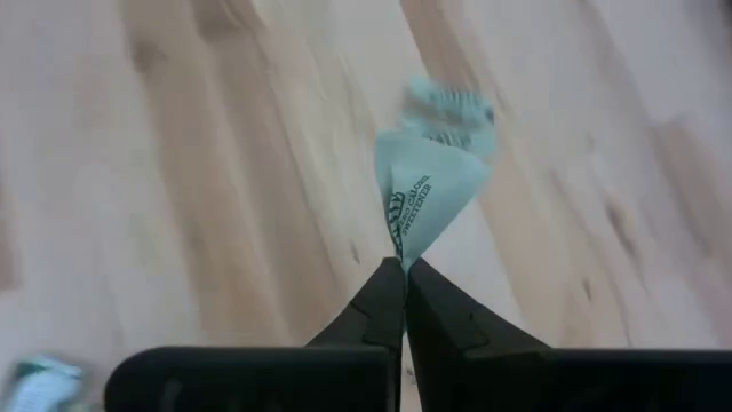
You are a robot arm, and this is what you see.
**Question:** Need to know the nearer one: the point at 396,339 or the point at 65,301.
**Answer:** The point at 396,339.

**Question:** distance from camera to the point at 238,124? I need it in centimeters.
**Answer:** About 22.6 cm.

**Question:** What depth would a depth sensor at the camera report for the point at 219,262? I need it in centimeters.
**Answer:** About 21.1 cm.

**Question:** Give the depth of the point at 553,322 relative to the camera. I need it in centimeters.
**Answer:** About 21.6 cm.

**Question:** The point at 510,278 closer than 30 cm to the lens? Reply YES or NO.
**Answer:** YES.

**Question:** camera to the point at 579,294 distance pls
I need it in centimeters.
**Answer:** About 22.0 cm.

